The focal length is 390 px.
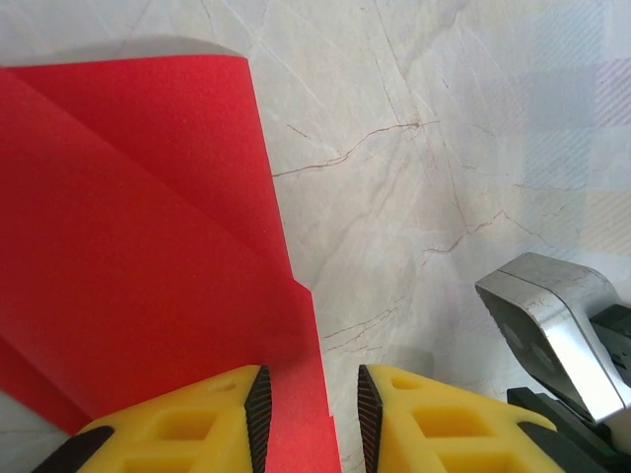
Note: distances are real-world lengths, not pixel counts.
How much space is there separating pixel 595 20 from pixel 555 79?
0.080 metres

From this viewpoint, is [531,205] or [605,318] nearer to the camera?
[605,318]

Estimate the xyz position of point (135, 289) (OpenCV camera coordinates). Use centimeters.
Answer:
(-3.3, 1.0, 7.3)

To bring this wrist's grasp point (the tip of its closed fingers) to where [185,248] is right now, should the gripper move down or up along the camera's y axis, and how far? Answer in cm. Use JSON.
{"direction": "up", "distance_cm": 3.3}

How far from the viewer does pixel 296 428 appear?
10.6cm

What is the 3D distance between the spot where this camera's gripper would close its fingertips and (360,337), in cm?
3.2

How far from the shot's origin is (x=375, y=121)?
11.4 cm

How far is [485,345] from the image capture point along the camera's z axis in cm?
18.9

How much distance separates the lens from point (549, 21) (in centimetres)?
19.8

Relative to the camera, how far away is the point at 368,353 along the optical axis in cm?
12.5

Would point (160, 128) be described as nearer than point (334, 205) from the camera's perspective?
Yes

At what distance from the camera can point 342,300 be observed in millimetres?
114

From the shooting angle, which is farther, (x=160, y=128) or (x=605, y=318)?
(x=605, y=318)

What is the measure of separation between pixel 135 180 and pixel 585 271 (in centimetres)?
11.9

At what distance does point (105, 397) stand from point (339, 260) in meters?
0.065

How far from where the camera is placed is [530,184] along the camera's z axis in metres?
0.206

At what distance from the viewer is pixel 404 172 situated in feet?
0.416

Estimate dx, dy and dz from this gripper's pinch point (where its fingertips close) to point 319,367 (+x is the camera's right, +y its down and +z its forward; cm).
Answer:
(0.2, 0.1, 1.6)

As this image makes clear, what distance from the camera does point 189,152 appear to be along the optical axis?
7.7 cm

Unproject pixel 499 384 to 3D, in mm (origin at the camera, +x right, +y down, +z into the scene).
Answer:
(103, 80, 209)

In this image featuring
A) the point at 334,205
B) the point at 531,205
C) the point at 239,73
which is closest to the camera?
the point at 239,73

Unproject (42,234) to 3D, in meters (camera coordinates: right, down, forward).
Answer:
(-0.043, -0.001, 0.062)

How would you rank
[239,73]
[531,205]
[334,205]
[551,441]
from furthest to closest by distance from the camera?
[531,205], [334,205], [239,73], [551,441]

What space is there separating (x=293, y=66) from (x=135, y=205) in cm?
4.9

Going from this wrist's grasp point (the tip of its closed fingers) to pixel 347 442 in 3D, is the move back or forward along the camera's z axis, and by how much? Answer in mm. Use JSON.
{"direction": "forward", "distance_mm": 30}

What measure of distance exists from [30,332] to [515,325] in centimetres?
13.1

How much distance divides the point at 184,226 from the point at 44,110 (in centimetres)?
3.0
